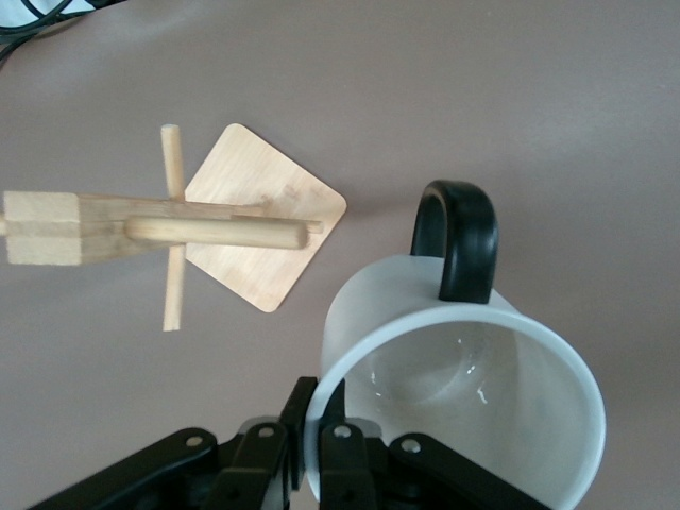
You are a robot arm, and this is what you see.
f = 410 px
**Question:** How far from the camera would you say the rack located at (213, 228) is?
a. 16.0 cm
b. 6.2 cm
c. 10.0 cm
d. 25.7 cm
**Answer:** a.

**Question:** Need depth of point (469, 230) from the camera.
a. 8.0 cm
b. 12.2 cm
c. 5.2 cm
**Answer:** b.

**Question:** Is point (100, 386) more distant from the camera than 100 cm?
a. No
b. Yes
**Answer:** a.

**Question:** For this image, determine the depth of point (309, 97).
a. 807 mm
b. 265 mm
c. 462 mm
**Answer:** c.

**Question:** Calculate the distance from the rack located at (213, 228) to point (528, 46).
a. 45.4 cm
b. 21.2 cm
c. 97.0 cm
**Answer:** a.

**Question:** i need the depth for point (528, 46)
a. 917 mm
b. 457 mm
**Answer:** b.

